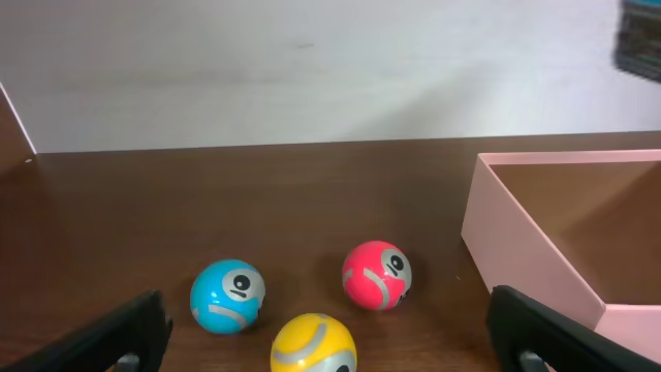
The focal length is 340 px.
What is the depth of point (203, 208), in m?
0.452
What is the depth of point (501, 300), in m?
0.089
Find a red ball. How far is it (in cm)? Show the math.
Position in the image: (377, 275)
Edge pixels: (352, 250), (401, 299)
Size in pixels = √((401 − 352)² + (299 − 250)²) = 69 px
Actual size ≈ 5.6 cm
Depth = focal length × actual size / size in pixels = 340 × 5.6 / 69 = 27.6 cm
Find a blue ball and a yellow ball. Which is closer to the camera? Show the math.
Blue ball: at (228, 290), depth ≈ 25.1 cm
Yellow ball: at (313, 347), depth ≈ 20.8 cm
Compare the depths: 20.8 < 25.1
Answer: yellow ball
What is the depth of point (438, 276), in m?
0.332
